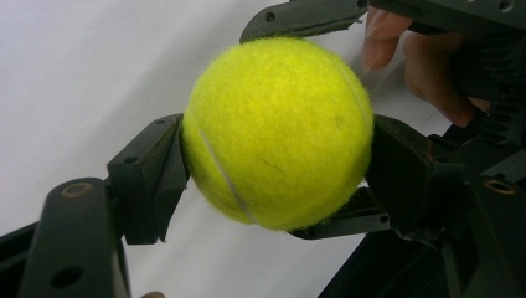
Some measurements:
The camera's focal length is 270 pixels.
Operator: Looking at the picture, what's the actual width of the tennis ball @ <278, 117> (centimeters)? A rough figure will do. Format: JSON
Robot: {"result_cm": 6}
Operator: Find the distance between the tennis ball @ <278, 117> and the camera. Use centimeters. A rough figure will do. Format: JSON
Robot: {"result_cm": 8}
